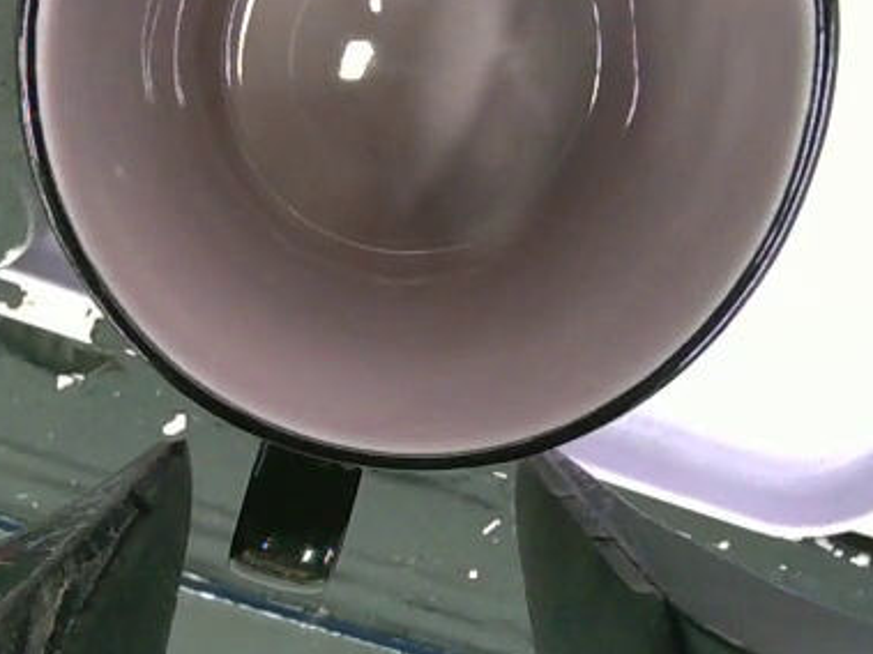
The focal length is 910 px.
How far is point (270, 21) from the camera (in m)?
0.15
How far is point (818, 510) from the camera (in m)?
0.20
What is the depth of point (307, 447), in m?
0.11
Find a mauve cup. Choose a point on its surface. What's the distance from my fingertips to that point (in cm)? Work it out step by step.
Where the fingertips would meet: pixel (354, 473), depth ≈ 14.9 cm
Mauve cup: pixel (427, 95), depth ≈ 16.0 cm
Forward = object depth - fingertip depth = 16.0 - 14.9 = 1.1 cm
Right of the fingertips ≈ 1.2 cm
Down from the fingertips ≈ -6.5 cm
Straight-line distance = √(forward² + right² + down²) = √(1.1² + 1.2² + (-6.5)²) = 6.7 cm
